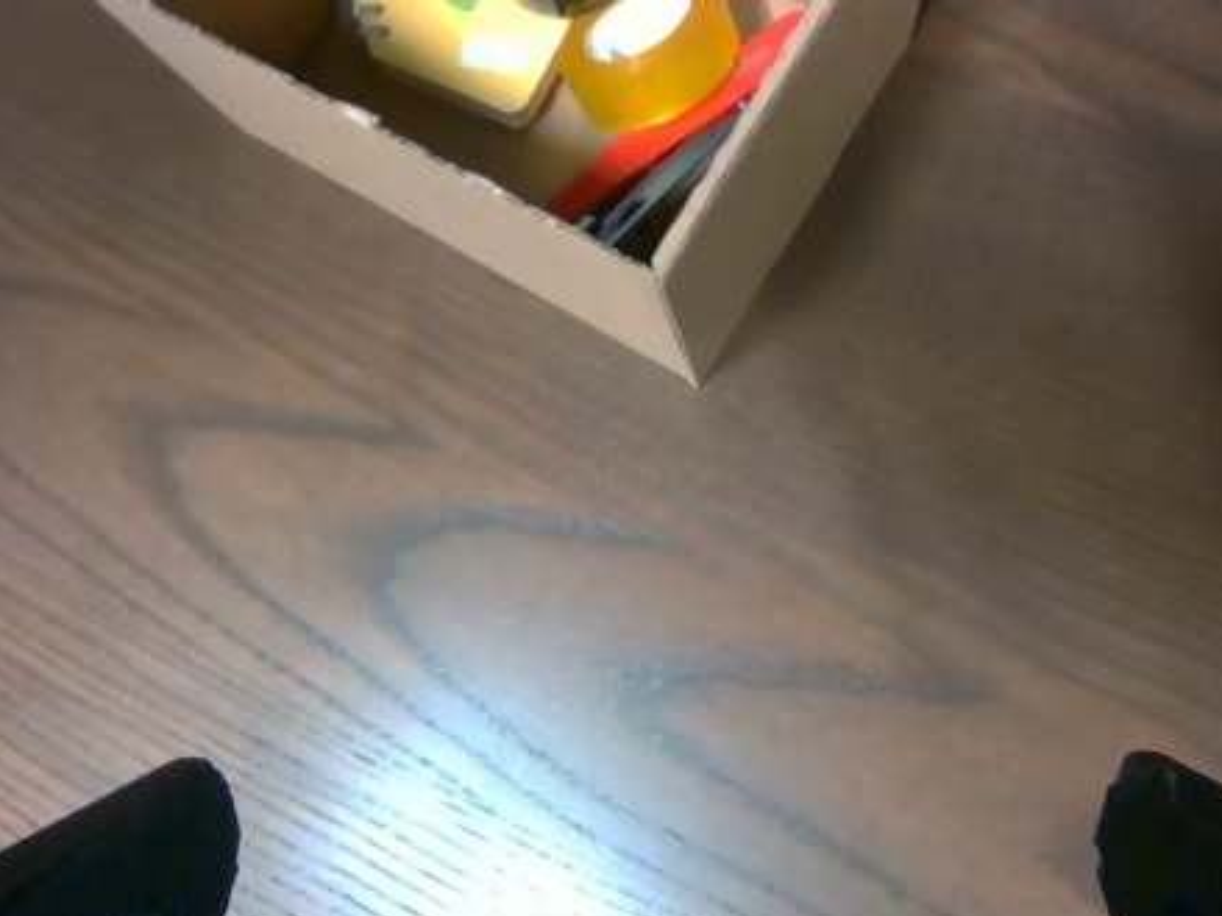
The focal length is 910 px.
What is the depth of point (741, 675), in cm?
27.8
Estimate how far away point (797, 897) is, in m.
0.269
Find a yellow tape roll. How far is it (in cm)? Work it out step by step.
Pixel: (652, 45)
Edges: (563, 65), (733, 65)
Apparent span = 733 - 563 = 170 px
Actual span ≈ 5.1 cm
Distance from the camera = focal length · actual span / apparent span = 910 · 5.1 / 170 = 27.3 cm
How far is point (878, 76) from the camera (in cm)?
28.3
